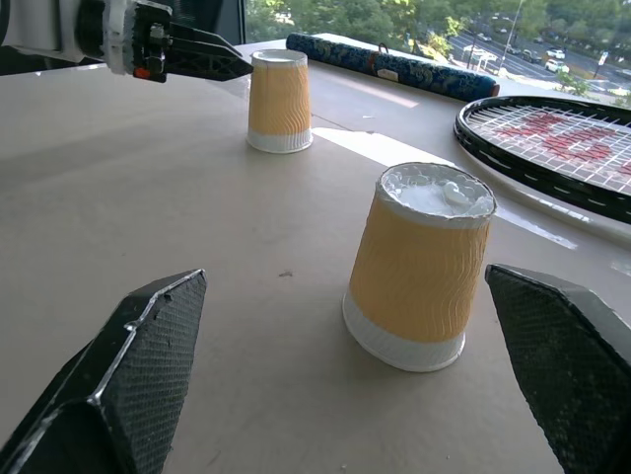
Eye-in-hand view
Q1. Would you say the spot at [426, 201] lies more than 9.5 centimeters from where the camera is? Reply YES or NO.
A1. YES.

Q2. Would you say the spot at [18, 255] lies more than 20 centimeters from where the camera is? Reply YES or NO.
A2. YES.

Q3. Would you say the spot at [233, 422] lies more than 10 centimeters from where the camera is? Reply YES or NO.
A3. YES.

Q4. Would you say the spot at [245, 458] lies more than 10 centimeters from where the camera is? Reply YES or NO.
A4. YES.

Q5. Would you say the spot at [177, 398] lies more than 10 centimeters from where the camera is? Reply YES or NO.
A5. NO.

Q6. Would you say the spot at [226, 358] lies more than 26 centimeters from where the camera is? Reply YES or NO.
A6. NO.

